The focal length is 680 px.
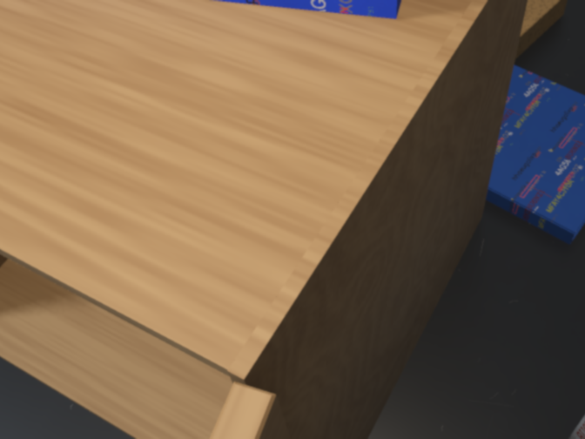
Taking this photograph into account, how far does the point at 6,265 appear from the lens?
0.568 meters

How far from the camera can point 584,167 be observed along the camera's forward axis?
1.818 ft

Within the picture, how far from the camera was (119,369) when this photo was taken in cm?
50.3

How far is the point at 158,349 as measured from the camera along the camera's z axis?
509mm

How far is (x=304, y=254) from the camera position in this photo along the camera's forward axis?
0.234 meters

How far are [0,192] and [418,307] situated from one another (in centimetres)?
27.1

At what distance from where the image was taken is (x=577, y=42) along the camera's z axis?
2.174 feet

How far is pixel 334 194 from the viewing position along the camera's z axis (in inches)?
9.80

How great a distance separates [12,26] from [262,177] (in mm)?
157

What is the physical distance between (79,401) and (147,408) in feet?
0.166

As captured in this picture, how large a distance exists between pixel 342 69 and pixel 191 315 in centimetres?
12.5

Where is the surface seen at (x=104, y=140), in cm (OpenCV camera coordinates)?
(-7.5, -3.1, 27.6)

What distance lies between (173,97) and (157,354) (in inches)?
10.65

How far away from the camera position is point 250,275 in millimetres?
232

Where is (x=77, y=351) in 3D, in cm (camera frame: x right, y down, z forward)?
(-16.0, 9.8, 51.5)

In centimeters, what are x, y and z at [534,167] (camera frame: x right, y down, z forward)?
(19.9, -4.3, 55.9)

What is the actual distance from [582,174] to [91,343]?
0.409 m

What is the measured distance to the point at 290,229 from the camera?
242 mm
